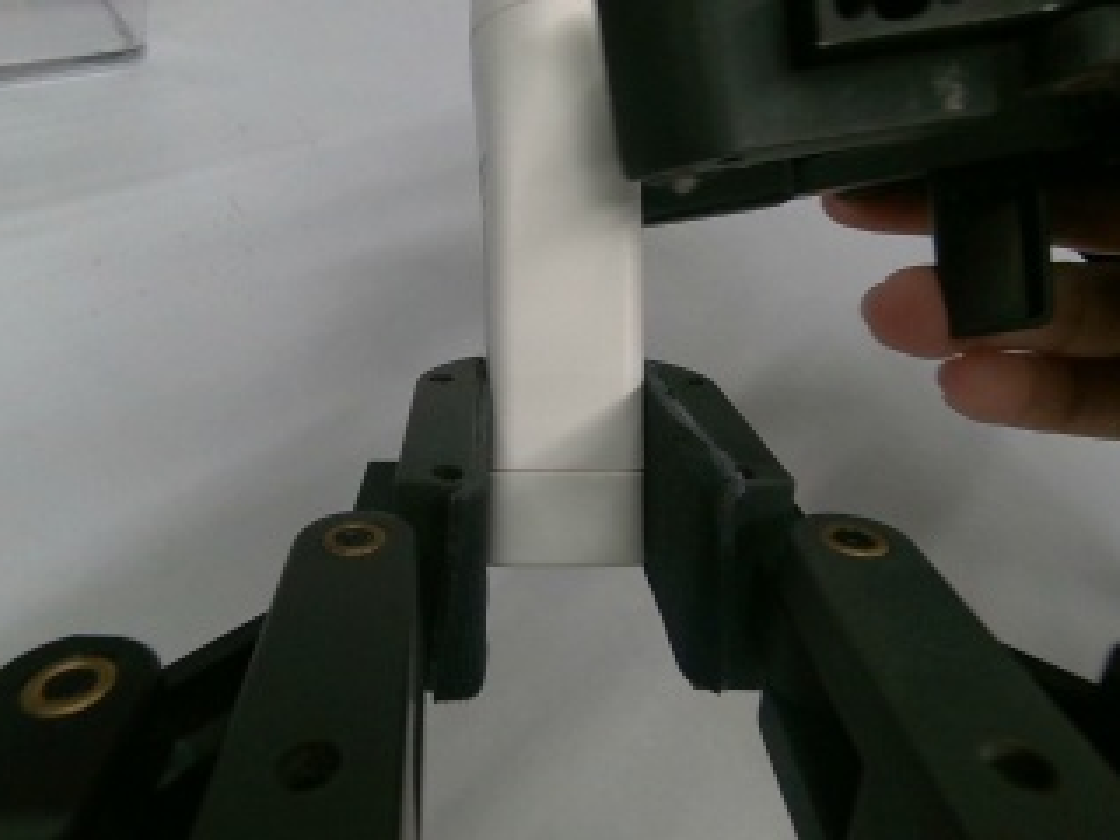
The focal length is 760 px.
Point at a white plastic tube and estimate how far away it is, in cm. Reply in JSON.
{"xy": [561, 208], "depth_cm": 8.7}
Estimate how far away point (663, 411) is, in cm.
8.8
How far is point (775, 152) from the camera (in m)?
0.08
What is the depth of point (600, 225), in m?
0.09
